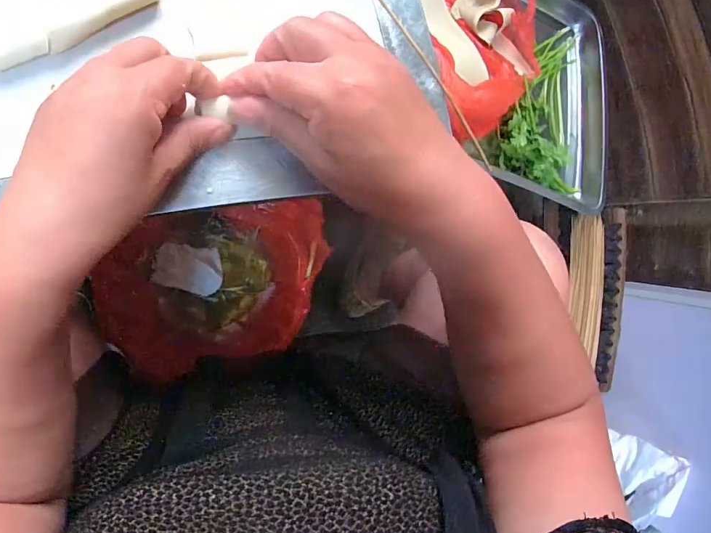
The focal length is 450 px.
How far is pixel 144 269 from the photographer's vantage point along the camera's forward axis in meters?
0.49

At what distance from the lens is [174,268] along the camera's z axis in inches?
19.76

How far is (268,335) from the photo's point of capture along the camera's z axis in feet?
1.73

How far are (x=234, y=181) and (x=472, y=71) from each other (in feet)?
1.23

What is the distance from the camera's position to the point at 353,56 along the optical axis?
7.87 inches

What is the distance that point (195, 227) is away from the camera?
1.727 ft

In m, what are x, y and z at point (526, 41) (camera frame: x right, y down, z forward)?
(0.254, -0.294, 0.526)

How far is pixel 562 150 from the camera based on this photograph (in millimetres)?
597

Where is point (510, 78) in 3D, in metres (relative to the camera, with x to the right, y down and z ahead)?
(0.225, -0.244, 0.544)

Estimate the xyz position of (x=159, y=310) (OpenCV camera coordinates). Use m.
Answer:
(-0.234, 0.054, 0.501)

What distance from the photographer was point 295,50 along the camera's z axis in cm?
20.8

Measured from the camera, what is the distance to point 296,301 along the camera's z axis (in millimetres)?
524

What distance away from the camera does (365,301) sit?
28.50 inches
